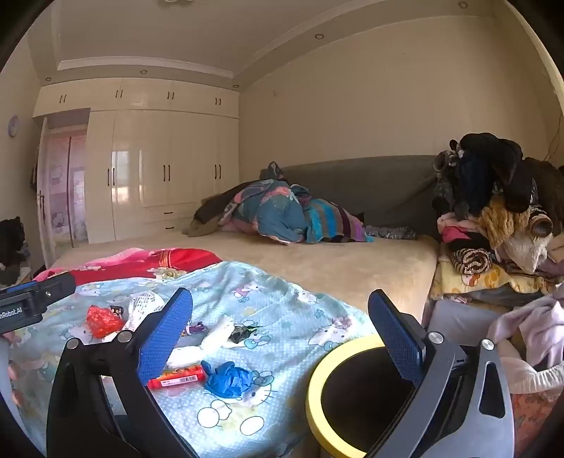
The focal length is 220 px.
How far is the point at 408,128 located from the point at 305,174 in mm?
1134

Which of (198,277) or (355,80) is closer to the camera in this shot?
(198,277)

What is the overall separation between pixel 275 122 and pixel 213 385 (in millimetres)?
2974

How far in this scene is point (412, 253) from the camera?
0.919 metres

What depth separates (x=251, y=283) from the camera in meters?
0.600

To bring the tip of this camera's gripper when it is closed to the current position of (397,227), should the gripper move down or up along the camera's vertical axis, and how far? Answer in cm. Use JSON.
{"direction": "up", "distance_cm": 6.2}

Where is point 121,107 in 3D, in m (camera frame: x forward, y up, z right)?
(1.939, 1.651, -2.126)

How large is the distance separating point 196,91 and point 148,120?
2.980 feet

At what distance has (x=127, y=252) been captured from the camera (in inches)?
33.97

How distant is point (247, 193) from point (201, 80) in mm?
2474

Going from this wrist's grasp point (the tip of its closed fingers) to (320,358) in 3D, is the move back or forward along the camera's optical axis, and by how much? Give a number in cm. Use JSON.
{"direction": "forward", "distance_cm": 17.4}

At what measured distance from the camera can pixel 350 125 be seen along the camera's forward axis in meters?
1.909

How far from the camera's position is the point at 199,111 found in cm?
275.6

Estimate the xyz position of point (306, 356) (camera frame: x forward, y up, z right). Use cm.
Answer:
(31.2, -20.6, 4.2)

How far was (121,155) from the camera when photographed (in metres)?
2.103

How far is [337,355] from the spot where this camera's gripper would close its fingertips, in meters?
0.252

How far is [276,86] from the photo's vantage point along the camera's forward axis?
8.380ft

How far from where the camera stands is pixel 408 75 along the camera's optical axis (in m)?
1.334

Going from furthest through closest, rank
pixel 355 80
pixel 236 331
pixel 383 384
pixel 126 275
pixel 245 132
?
pixel 245 132 > pixel 355 80 > pixel 126 275 > pixel 236 331 > pixel 383 384

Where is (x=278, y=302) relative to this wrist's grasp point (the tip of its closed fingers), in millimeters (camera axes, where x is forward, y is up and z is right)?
(380, -138, -6)

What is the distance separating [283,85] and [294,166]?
123.9 centimetres

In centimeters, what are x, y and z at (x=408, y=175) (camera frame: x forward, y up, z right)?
(137.9, 41.9, 95.8)

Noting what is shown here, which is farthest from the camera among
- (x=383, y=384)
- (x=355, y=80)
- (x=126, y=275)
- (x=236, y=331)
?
(x=355, y=80)

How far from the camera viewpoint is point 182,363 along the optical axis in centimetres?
26.5

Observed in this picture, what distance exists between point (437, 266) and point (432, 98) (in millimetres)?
1480

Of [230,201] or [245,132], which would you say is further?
[245,132]
